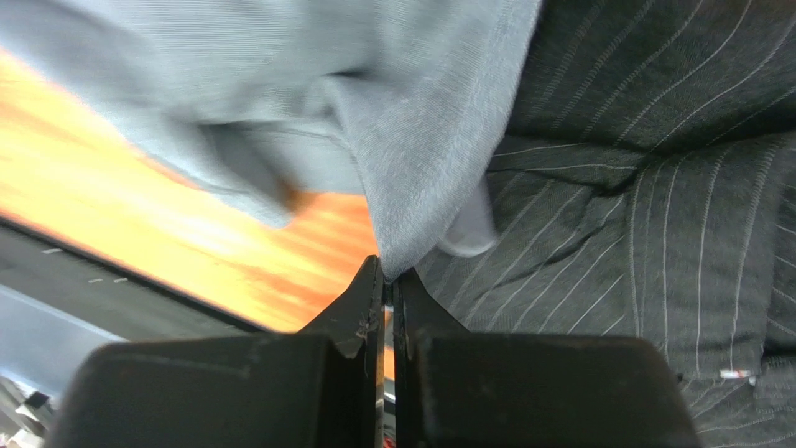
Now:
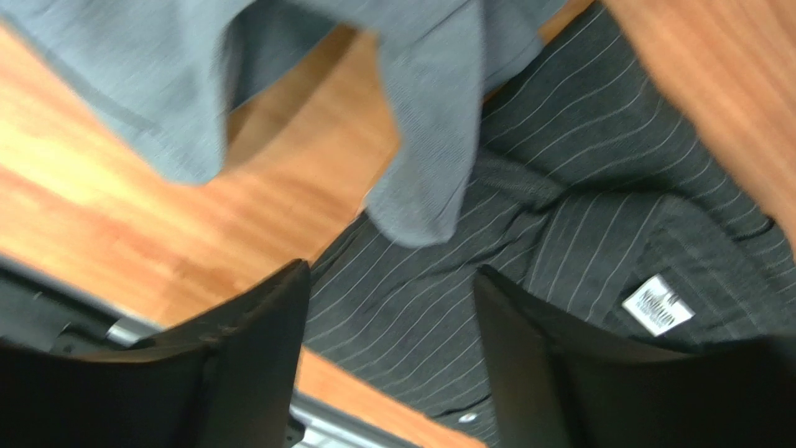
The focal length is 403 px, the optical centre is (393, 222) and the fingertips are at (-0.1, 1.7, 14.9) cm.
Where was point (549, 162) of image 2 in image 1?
[614, 126]
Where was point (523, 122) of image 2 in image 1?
[552, 92]
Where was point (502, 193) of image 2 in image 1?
[560, 178]
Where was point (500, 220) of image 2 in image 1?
[569, 209]
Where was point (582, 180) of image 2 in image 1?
[666, 138]
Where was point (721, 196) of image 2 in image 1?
out of view
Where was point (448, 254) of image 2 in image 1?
[518, 256]
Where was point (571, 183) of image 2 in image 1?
[653, 144]
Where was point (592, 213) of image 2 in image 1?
[680, 181]
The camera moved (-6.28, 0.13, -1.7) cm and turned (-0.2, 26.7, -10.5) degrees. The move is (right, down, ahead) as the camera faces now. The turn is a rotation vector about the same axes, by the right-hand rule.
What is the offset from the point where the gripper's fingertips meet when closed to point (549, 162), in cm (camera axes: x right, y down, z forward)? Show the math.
In image 1: (614, 126)
Lens distortion: small
Without the rotation = (614, 126) rotated by (0.2, -26.7, 10.5) degrees = (420, 158)
Disparity in x = 420 - 549 = -129 px
Pixels from centre = 420 - 393 = 27 px
Depth = (focal length * move right - pixels from centre * move ahead) / disparity = (403 * (-6.28) - 27 * (-1.7)) / (-129) = (-2530.84 - (-45.9)) / (-129) = -2484.94 / (-129) = 19.3 cm
Right of the camera = (x - centre x) * depth / focal length = (549 - 393) * 19.3 / 403 = 7.5 cm
Down from the camera = (y - centre y) * depth / focal length = (162 - 222) * 19.3 / 403 = -2.9 cm
From the fingertips = (right, down, depth) - fingertips = (7.5, -2.9, 19.3) - (-0.1, 1.7, 14.9) = (7.6, -4.6, 4.4) cm
Between the fingers? no
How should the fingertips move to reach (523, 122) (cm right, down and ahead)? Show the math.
In image 1: (552, 92)
Lens distortion: small
Without the rotation = (552, 92) rotated by (0.2, -26.7, 10.5) degrees = (377, 113)
Disparity in x = 377 - 523 = -146 px
Pixels from centre = 377 - 393 = -16 px
Depth = (focal length * move right - pixels from centre * move ahead) / disparity = (403 * (-6.28) - (-16) * (-1.7)) / (-146) = (-2530.84 - 27.2) / (-146) = -2558.04 / (-146) = 17.5 cm
Right of the camera = (x - centre x) * depth / focal length = (523 - 393) * 17.5 / 403 = 5.6 cm
Down from the camera = (y - centre y) * depth / focal length = (122 - 222) * 17.5 / 403 = -4.3 cm
From the fingertips = (right, down, depth) - fingertips = (5.6, -4.3, 17.5) - (-0.1, 1.7, 14.9) = (5.7, -6.0, 2.6) cm
Between the fingers? no
